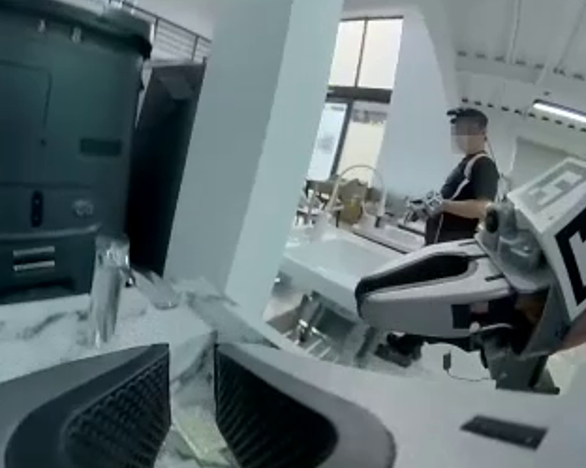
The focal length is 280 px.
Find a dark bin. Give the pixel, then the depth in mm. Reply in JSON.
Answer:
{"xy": [27, 166], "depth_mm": 411}

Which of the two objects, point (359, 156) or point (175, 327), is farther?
point (359, 156)

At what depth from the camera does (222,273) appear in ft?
2.15

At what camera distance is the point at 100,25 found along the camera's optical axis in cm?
42.7

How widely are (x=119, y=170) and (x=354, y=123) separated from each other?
17.885 ft

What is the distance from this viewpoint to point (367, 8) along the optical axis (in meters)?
4.65

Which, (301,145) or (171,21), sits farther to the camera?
(171,21)

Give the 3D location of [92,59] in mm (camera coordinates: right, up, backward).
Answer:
(-432, 404, -460)

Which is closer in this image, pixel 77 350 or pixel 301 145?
pixel 77 350

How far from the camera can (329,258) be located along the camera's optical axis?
103.0cm

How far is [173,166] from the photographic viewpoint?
3.079ft

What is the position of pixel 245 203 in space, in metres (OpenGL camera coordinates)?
(-0.101, 0.065, -0.605)

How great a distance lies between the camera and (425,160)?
15.463 ft

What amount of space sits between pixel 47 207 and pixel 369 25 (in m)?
6.33

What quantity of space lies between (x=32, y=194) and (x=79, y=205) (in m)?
0.12

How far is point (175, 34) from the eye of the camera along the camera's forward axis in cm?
448.4

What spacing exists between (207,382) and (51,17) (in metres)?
0.82

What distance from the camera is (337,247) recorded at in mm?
1271
